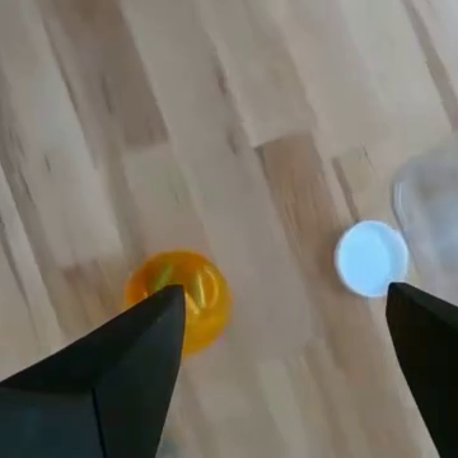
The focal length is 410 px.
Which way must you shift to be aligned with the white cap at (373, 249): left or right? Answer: right
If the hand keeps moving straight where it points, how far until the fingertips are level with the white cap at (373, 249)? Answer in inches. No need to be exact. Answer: 5 inches
